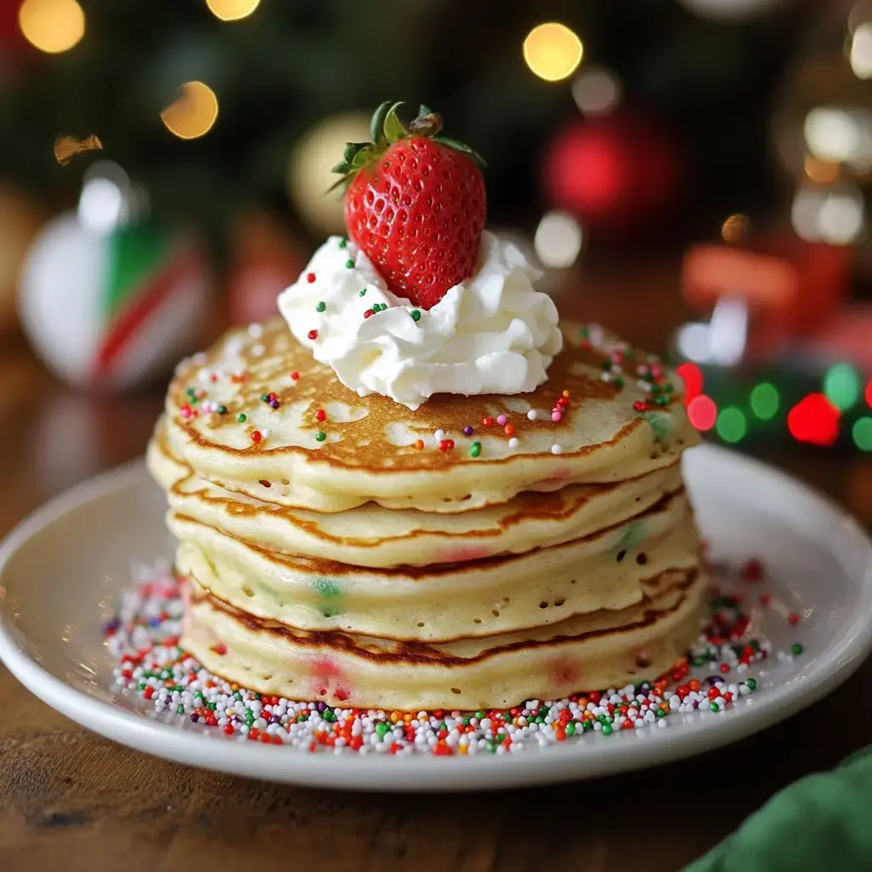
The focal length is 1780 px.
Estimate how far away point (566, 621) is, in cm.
39.5
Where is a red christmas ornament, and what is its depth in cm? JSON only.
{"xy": [612, 173], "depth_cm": 75.2}
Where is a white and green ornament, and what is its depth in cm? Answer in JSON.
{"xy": [111, 294], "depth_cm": 59.8}
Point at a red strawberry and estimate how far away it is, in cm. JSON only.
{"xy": [414, 204], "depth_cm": 39.6}
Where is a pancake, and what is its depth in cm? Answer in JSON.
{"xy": [392, 428], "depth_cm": 39.1}
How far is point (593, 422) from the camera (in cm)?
39.6
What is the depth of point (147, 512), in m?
0.478
